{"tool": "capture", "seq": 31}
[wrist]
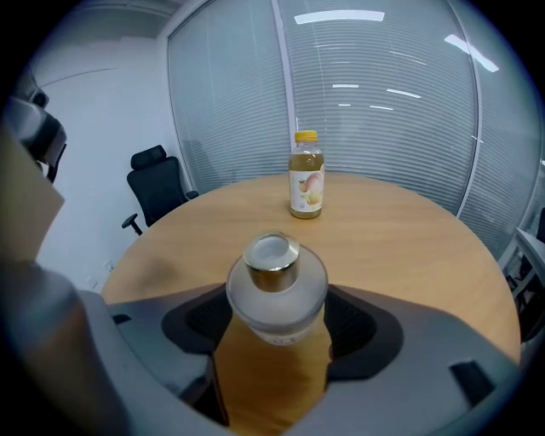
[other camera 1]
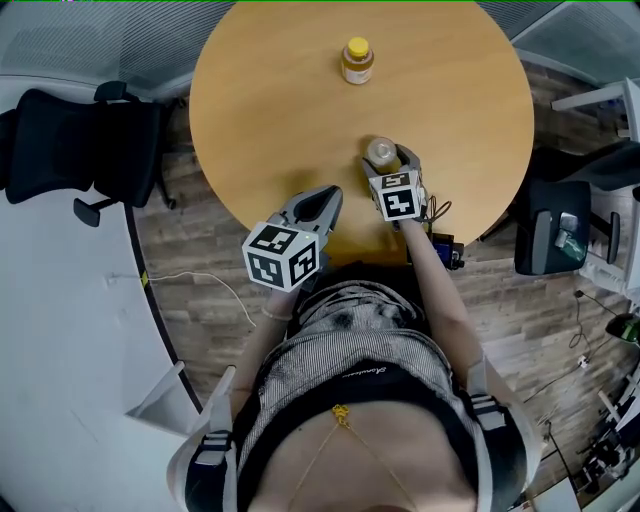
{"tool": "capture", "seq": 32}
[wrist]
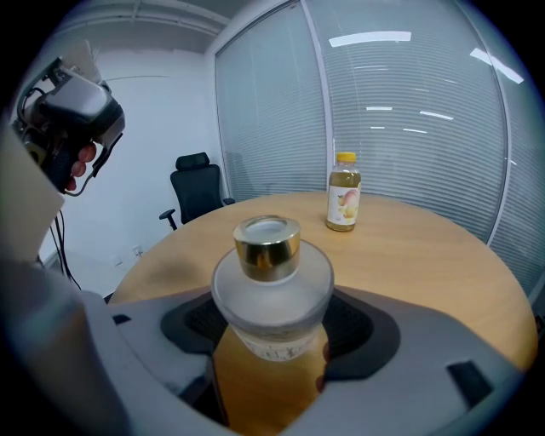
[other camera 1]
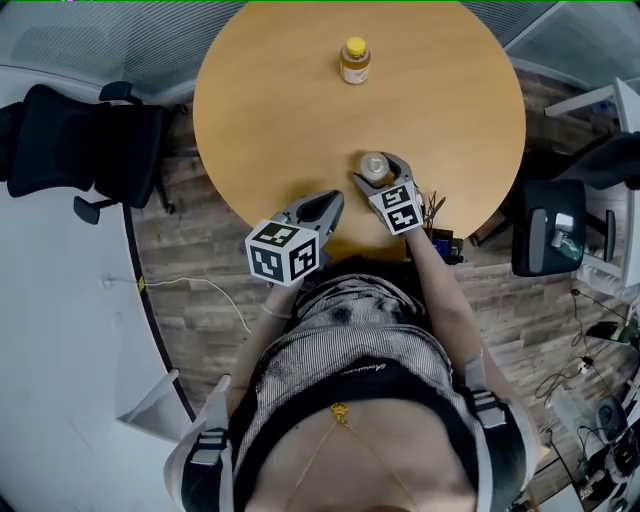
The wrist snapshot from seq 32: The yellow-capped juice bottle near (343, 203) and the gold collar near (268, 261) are 24.5 centimetres apart.
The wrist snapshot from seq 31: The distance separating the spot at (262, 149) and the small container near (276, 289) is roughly 82.4 centimetres.
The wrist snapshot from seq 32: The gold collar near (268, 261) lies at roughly 5.4 centimetres from the camera.
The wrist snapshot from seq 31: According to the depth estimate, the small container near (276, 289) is 6.2 centimetres from the camera.
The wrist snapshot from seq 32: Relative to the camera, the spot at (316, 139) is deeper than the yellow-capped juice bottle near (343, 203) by 42.6 centimetres.
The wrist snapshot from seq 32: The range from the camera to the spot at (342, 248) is 21.9 centimetres.
